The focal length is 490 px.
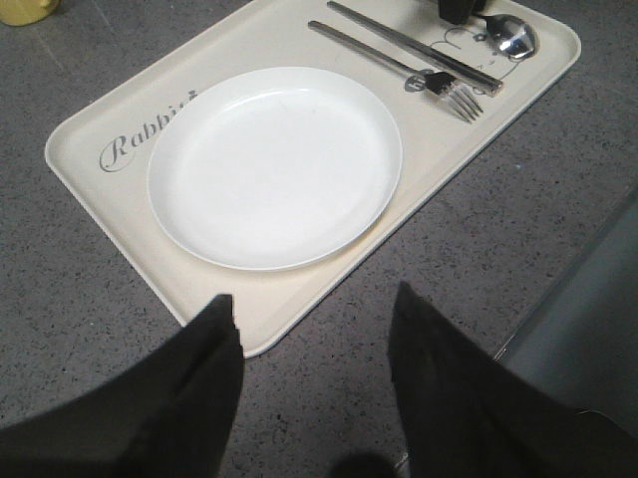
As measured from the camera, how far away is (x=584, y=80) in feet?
1.266

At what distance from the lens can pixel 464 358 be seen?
0.087 metres

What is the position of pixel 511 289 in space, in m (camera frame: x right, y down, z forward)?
(0.118, 0.044, 0.302)

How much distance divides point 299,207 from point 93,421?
0.284 m

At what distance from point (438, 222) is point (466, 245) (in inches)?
0.96

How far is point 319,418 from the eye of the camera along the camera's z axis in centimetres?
27.3

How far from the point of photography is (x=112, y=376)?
0.983 feet

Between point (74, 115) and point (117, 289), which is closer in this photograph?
point (117, 289)

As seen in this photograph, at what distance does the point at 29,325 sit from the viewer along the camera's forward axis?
0.325 metres

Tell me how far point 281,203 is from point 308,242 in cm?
3.9

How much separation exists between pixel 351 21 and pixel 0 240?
1.132 feet

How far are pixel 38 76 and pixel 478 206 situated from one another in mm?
417

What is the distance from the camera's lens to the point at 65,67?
18.51 inches

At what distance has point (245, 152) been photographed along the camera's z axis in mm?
381

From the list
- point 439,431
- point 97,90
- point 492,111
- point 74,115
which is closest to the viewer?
point 439,431

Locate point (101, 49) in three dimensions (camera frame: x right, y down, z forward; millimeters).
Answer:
(-213, -163, 479)

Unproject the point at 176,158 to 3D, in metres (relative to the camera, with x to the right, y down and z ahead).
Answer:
(-0.110, -0.045, 0.377)

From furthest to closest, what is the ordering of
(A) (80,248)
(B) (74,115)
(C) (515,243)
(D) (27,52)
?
(D) (27,52) → (B) (74,115) → (A) (80,248) → (C) (515,243)

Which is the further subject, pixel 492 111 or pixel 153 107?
pixel 153 107

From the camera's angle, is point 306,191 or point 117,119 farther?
point 117,119

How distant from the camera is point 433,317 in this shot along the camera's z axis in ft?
0.334

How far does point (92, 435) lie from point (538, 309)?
0.282 m

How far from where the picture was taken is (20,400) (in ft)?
0.977
